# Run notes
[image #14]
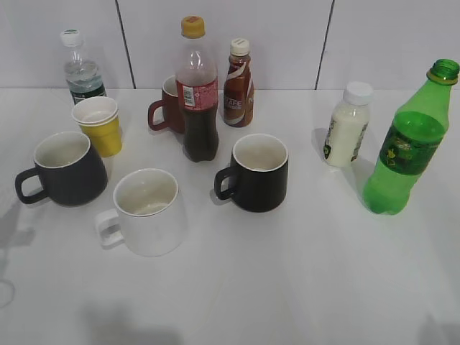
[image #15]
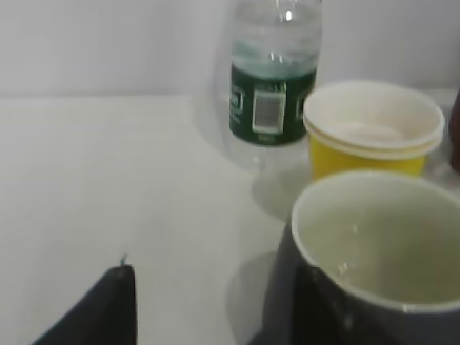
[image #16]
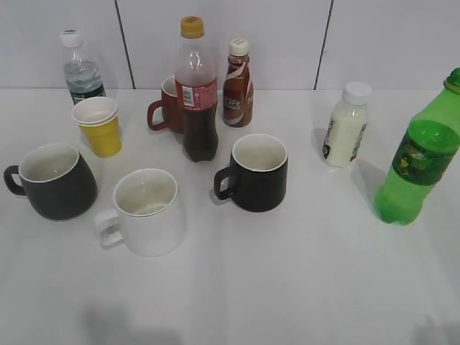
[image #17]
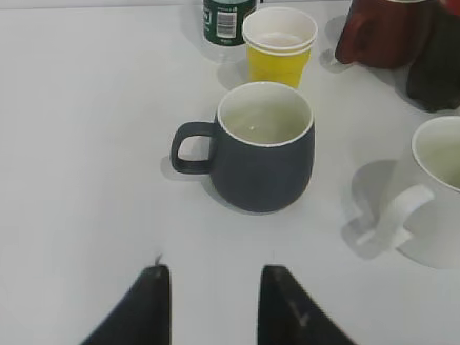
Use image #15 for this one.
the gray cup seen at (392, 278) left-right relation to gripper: Right
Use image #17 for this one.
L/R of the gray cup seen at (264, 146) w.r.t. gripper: Right
